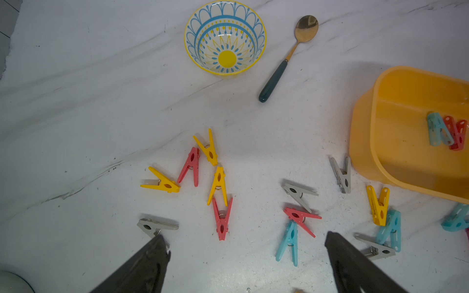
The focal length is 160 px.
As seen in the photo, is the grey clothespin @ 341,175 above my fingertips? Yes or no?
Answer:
yes
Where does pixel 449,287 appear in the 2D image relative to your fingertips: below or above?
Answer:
below
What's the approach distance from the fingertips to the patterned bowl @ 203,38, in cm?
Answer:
25.1
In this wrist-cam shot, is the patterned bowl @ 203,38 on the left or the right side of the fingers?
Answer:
left
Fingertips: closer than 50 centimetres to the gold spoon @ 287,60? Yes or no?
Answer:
yes
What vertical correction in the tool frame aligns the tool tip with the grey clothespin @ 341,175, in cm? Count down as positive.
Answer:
6.5
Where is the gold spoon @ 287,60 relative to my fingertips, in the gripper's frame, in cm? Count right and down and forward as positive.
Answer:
8.2, -8.4, 25.9
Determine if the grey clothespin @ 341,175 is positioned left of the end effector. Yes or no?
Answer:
no
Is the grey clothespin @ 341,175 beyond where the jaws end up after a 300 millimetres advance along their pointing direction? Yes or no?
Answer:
no
